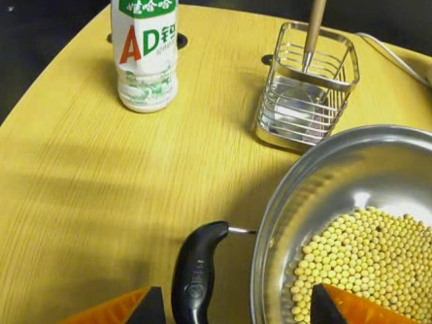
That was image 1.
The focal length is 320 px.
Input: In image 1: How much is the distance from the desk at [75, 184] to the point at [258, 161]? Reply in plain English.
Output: Estimated: 6.3 in.
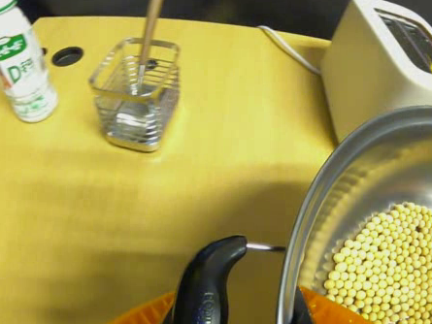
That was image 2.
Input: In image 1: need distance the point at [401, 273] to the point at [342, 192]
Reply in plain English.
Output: Estimated: 3.7 in.
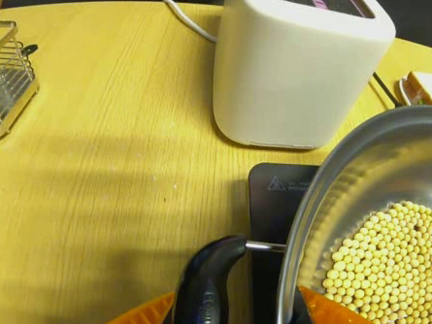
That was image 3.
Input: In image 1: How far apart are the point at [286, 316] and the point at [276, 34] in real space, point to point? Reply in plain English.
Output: ~16.5 in
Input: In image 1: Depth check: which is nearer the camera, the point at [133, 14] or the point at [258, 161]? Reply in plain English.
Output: Going with the point at [133, 14].
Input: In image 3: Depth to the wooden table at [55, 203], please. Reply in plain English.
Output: 8.6 in, roughly.
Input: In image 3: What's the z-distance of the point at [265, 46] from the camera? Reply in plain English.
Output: Looks like 6.9 in.
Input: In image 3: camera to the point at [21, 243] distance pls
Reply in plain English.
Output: Somewhere near 7.7 in.
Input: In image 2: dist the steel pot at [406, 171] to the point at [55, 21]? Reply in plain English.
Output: Roughly 25.0 in.
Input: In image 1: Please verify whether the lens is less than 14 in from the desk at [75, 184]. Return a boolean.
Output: True
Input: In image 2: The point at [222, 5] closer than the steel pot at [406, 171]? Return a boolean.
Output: False
